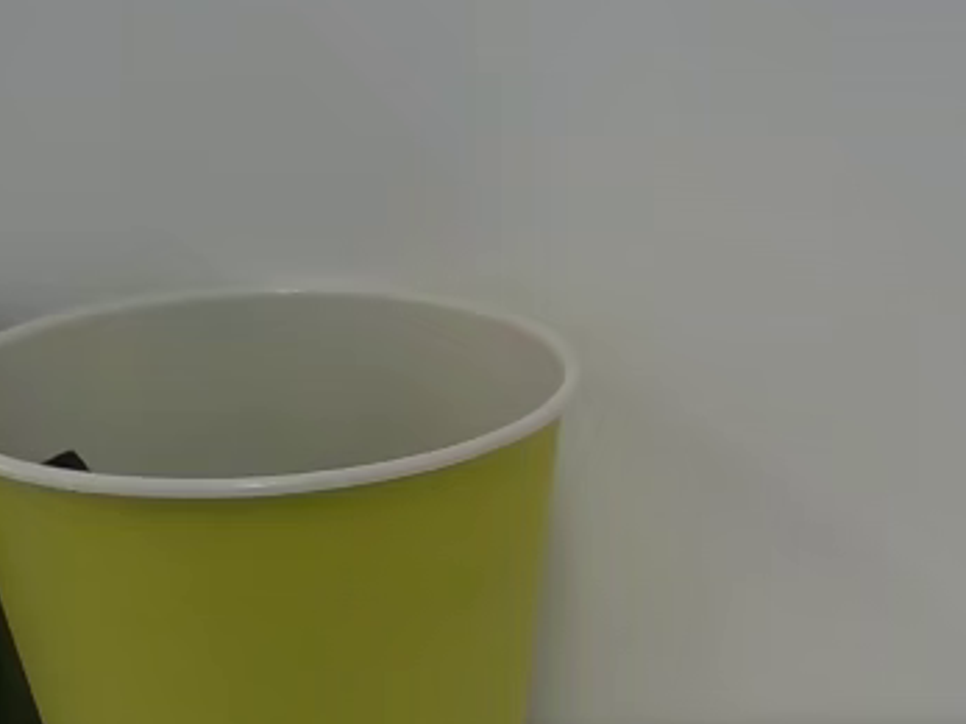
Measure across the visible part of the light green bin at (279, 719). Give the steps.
True size ~ 16.5 cm
Edges: (23, 664), (530, 664)
Apparent size = 530 - 23 = 507 px
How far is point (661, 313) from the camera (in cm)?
46.5
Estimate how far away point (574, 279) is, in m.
0.458
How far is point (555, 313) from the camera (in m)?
0.464
